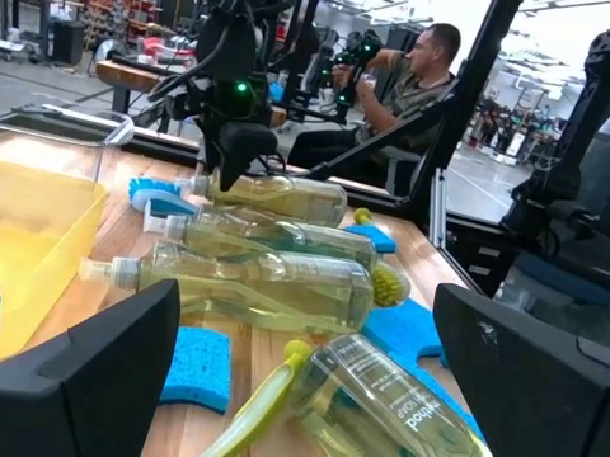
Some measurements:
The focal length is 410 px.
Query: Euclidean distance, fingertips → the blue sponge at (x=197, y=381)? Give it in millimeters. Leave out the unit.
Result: 219
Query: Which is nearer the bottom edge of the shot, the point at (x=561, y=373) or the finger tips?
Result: the point at (x=561, y=373)
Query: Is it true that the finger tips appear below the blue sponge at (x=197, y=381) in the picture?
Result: no
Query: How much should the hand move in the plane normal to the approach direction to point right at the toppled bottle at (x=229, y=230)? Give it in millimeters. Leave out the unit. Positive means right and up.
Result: (-64, -93)
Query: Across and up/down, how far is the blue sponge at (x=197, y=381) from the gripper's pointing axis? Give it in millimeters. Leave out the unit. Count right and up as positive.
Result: (-69, -148)
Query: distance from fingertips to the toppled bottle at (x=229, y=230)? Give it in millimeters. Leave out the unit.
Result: 337
